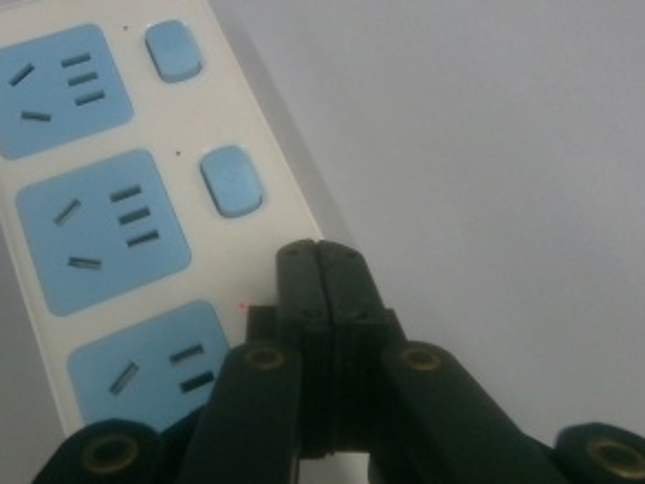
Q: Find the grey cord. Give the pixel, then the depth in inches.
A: grey cord not found
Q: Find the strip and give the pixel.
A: 104,207
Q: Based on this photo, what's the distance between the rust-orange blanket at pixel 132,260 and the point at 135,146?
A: rust-orange blanket not found
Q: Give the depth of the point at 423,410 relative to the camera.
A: 2.4 in
